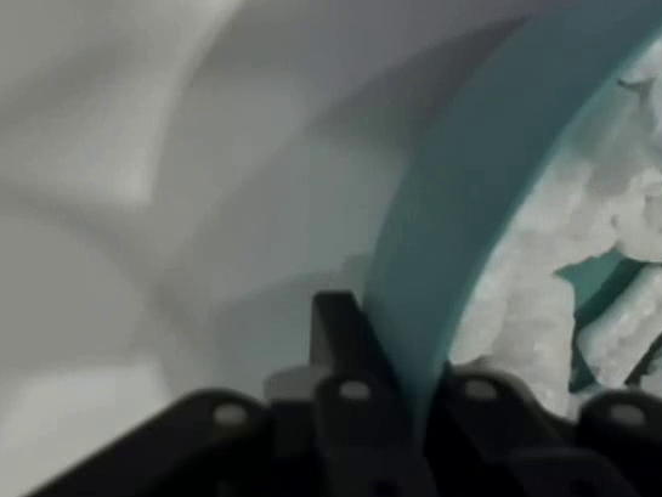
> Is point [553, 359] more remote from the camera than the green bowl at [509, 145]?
Yes
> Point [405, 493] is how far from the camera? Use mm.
99 mm
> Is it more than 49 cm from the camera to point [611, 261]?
No
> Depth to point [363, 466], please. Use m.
0.104 m
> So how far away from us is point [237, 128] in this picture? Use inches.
7.4 in
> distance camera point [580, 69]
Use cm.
12.3 cm
